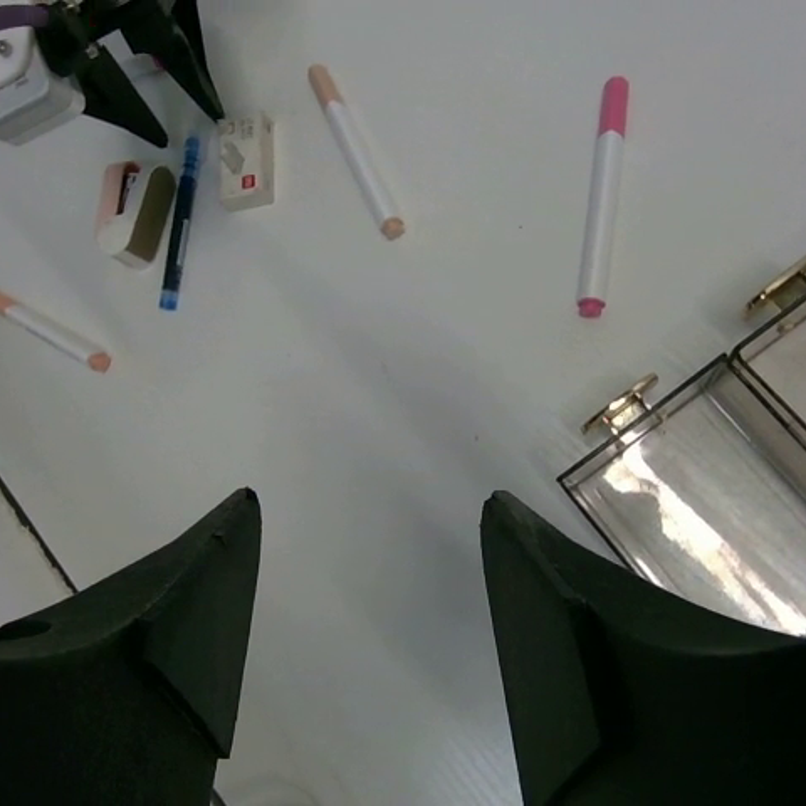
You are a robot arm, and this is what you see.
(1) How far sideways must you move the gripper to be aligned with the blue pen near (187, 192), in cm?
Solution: left 12
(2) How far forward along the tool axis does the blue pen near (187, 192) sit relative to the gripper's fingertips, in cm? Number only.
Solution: 30
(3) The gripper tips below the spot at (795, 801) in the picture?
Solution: no
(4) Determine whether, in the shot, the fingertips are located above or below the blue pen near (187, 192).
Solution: below
